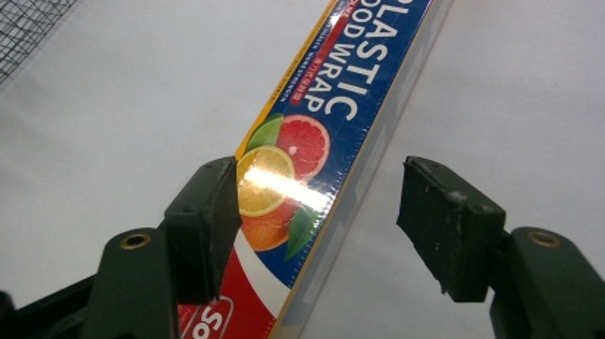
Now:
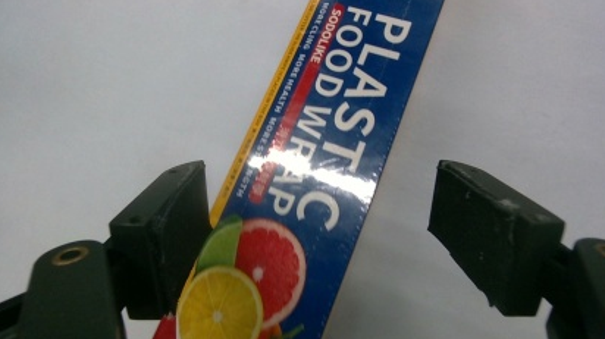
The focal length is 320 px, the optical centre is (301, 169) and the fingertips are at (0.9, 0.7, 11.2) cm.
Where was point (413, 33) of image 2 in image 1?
out of view
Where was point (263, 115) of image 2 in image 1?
[304, 51]
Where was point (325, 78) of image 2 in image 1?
[351, 26]
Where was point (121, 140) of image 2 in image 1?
[185, 101]
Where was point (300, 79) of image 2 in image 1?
[332, 28]
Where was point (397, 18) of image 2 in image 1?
out of view
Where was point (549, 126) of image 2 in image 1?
[543, 87]
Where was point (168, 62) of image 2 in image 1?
[228, 46]
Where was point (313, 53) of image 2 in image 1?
[343, 11]
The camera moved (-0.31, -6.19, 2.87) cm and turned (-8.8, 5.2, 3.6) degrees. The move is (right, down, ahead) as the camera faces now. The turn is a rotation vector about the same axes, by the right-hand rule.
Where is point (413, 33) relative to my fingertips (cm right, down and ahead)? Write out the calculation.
Same point in image 1: out of view, so can't triangulate
Depth by eye: about 11.8 cm
Right of the camera = (x - centre x) * depth / focal length = (413 - 301) * 11.8 / 320 = 4.1 cm
Down from the camera = (y - centre y) * depth / focal length = (33 - 169) * 11.8 / 320 = -5.0 cm
Offset = (right, down, depth) - fingertips = (4.1, -5.0, 11.8) - (0.9, 0.7, 11.2) = (3.2, -5.7, 0.6) cm
Is that point where the fingertips would close? no
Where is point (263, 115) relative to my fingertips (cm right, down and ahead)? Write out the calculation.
Same point in image 1: (304, 51)
Lens distortion: small
Corrected for the turn = (304, 51) rotated by (8.8, -5.2, -3.6) degrees = (264, -8)
Shift in y = -8 - 115 = -123 px
Pixels from centre = -8 - 169 = -177 px
Depth = (focal length * move down - pixels from centre * move ahead) / shift = (320 * (-6.19) - (-177) * 2.87) / (-123) = (-1980.8 - (-507.99)) / (-123) = -1472.81 / (-123) = 12.0 cm
Right of the camera = (x - centre x) * depth / focal length = (263 - 301) * 12.0 / 320 = -1.4 cm
Down from the camera = (y - centre y) * depth / focal length = (115 - 169) * 12.0 / 320 = -2.0 cm
Offset = (right, down, depth) - fingertips = (-1.4, -2.0, 12.0) - (0.9, 0.7, 11.2) = (-2.3, -2.7, 0.8) cm
Is that point where the fingertips would close? no
